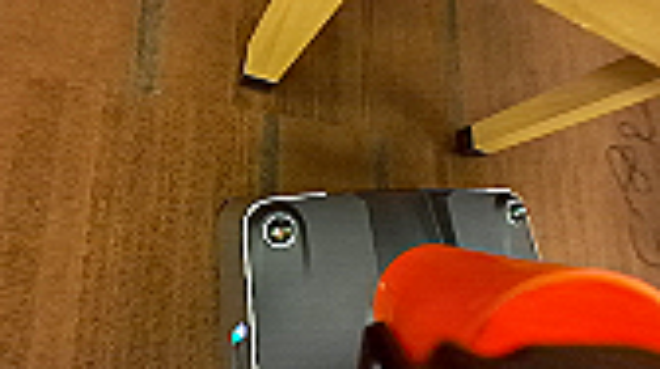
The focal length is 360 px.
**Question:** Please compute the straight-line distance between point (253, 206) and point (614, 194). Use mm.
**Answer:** Close to 1551 mm.

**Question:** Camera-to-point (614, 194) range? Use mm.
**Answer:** I'd say 1447 mm.

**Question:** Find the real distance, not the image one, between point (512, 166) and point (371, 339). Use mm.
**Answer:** Around 1256 mm.

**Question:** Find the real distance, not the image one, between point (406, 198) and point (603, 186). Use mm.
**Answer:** Best guess: 1153 mm.

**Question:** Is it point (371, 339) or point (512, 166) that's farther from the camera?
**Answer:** Point (512, 166) is the farther one.

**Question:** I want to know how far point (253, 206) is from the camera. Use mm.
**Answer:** I'd say 572 mm.

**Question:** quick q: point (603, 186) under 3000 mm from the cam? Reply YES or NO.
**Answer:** YES

